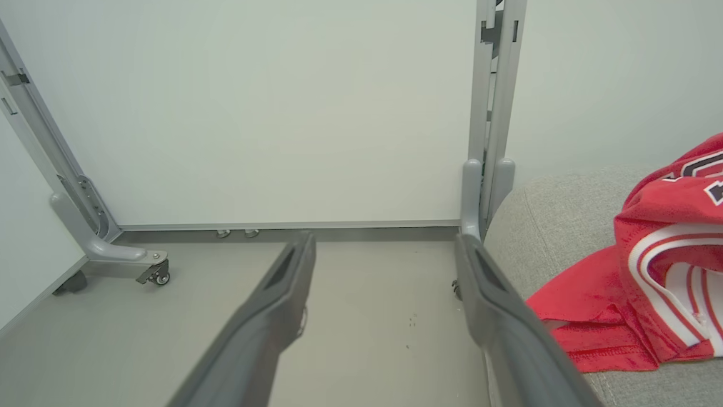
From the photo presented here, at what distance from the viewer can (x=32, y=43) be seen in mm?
780

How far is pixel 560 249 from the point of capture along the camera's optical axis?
0.352 m

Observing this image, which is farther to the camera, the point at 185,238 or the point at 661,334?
the point at 185,238

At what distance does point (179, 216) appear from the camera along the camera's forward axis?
3.202 ft

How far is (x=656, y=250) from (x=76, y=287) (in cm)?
120.5

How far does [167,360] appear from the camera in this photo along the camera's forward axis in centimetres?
69.7

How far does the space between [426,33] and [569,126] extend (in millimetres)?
346

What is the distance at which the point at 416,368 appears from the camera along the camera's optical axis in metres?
0.621

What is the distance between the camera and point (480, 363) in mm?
612

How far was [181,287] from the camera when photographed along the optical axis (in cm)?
88.9

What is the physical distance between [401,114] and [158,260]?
69.6 cm

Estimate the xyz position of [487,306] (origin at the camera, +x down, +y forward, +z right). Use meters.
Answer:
(0.024, 0.078, 0.030)

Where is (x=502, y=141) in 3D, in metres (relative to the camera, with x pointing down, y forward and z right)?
(-0.134, 0.748, 0.302)

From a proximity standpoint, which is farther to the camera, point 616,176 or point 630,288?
point 616,176

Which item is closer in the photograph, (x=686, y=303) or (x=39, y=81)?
(x=686, y=303)

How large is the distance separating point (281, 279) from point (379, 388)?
596 millimetres

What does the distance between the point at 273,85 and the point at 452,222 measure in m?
0.518

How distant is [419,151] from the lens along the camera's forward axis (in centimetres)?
79.1

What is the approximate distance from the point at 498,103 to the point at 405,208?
31.0 cm

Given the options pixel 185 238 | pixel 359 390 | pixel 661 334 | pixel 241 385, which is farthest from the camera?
pixel 185 238

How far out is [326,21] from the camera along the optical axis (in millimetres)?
686

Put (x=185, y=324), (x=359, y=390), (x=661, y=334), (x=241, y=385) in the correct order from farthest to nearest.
(x=185, y=324)
(x=359, y=390)
(x=661, y=334)
(x=241, y=385)

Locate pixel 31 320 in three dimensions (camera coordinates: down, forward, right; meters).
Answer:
(0.293, 0.839, -0.833)
